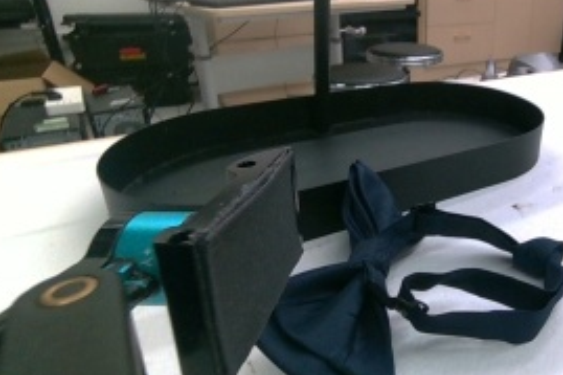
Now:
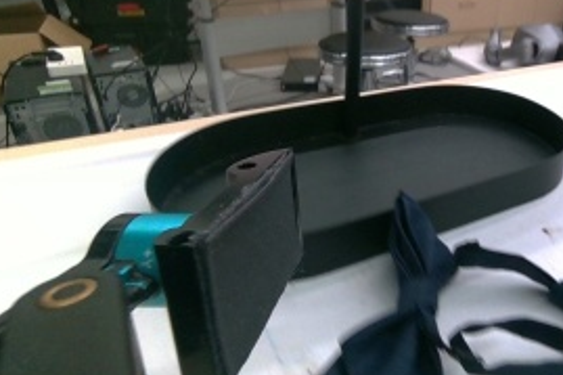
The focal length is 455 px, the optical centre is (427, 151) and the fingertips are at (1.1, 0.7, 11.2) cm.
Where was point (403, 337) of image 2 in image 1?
[345, 291]
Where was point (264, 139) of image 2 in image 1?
[235, 135]
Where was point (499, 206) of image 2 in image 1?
[469, 186]
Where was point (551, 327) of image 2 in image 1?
[507, 279]
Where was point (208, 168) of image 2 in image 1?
[174, 161]
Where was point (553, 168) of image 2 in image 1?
[524, 149]
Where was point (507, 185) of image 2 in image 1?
[474, 164]
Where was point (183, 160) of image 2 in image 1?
[146, 153]
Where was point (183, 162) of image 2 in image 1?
[146, 155]
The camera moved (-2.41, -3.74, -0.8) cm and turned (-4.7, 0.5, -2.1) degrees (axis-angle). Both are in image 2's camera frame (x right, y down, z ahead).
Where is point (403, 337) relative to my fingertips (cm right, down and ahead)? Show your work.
In image 1: (345, 291)
Lens distortion: small
Without the rotation = (345, 291) rotated by (4.7, -0.5, 2.1) degrees = (338, 248)
Disparity in y = 248 - 337 = -89 px
Pixels from centre = 248 - 151 = 97 px
Depth = (focal length × move down - pixels from centre × move ahead) / disparity = (455 × (-3.74) - 97 × (-0.8)) / (-89) = (-1701.7 - (-77.6)) / (-89) = -1624.1 / (-89) = 18.2 cm
Right of the camera = (x - centre x) × depth / focal length = (403 - 427) × 18.2 / 455 = -1.0 cm
Down from the camera = (y - centre y) × depth / focal length = (337 - 151) × 18.2 / 455 = 7.4 cm
From the fingertips = (right, down, depth) - fingertips = (-1.0, 7.4, 18.2) - (1.1, 0.7, 11.2) = (-2.1, 6.7, 7.0) cm
If I closed now, would that point be between the fingertips? no
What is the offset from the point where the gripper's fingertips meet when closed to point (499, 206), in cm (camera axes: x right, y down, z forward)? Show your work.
In image 1: (469, 186)
Lens distortion: small
Without the rotation = (469, 186) rotated by (4.7, -0.5, 2.1) degrees = (464, 150)
Disparity in y = 150 - 206 = -56 px
Pixels from centre = 150 - 151 = -1 px
Depth = (focal length × move down - pixels from centre × move ahead) / disparity = (455 × (-3.74) - (-1) × (-0.8)) / (-56) = (-1701.7 - 0.8) / (-56) = -1702.5 / (-56) = 30.4 cm
Right of the camera = (x - centre x) × depth / focal length = (499 - 427) × 30.4 / 455 = 4.8 cm
Down from the camera = (y - centre y) × depth / focal length = (206 - 151) × 30.4 / 455 = 3.7 cm
From the fingertips = (right, down, depth) - fingertips = (4.8, 3.7, 30.4) - (1.1, 0.7, 11.2) = (3.7, 3.0, 19.2) cm
If I closed now, would that point be between the fingertips? no
